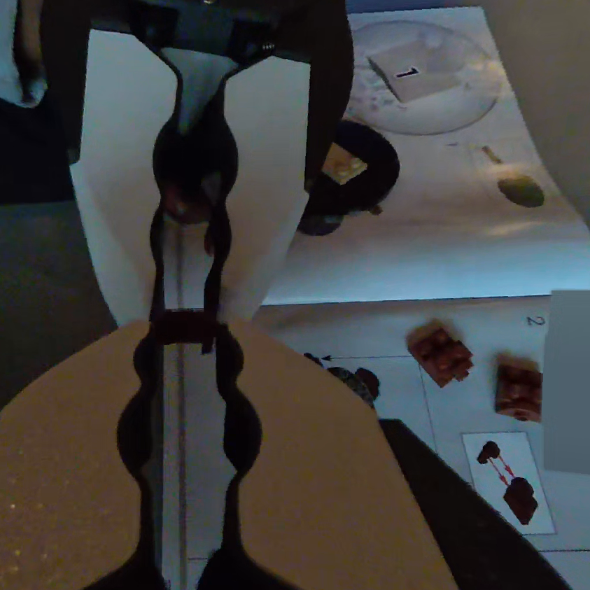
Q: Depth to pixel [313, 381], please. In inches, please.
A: 4.1
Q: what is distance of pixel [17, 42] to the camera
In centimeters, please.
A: 23.9
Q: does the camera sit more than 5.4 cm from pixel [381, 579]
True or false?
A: true
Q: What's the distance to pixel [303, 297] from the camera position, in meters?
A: 0.243
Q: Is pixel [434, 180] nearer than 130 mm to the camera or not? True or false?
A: false
